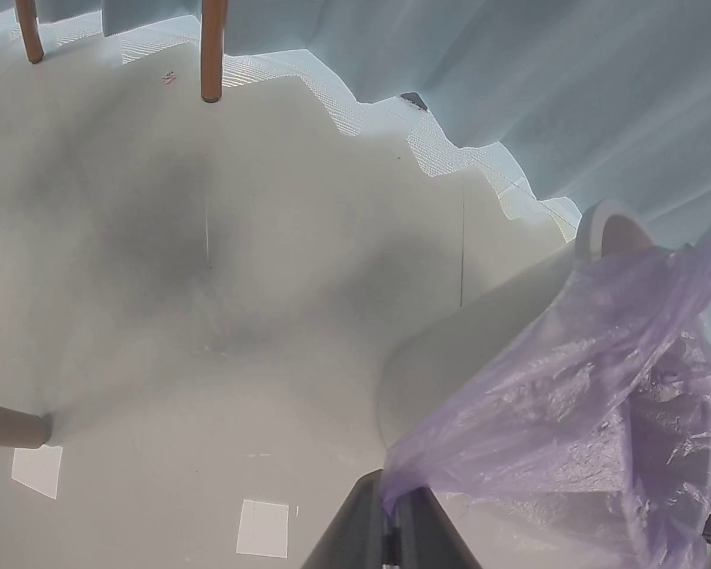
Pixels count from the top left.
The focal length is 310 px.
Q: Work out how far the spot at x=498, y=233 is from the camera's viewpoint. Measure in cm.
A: 49.2
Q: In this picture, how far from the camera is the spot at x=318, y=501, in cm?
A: 23.8
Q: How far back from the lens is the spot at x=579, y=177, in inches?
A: 16.9
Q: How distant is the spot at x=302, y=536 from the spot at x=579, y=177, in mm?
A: 635
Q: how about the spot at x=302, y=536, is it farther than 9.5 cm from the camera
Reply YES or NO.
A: YES
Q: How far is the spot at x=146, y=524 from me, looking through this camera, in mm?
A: 183
